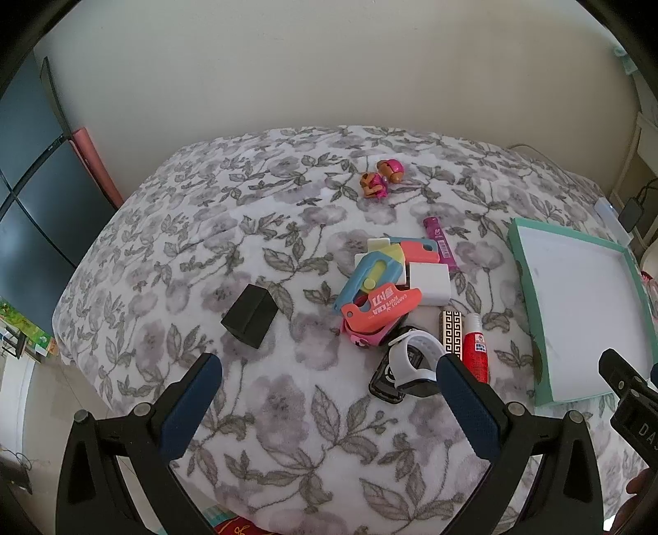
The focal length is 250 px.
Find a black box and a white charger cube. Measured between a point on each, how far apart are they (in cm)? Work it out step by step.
Black box: at (250, 315), depth ≈ 23.1 cm
White charger cube: at (428, 282), depth ≈ 23.6 cm
Difference across the image ≈ 17.5 cm
Depth difference = 23.6 − 23.1 = 0.5 cm
Straight-line distance = √(difference across the image² + depth difference²) = √(17.5² + 0.5²) = 17.5 cm
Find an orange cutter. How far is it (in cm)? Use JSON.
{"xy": [380, 308], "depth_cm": 21.6}
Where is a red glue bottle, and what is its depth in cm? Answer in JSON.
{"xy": [475, 348], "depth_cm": 19.7}
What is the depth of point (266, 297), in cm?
24.6
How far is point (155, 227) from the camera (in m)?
0.421
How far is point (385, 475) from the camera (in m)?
0.166
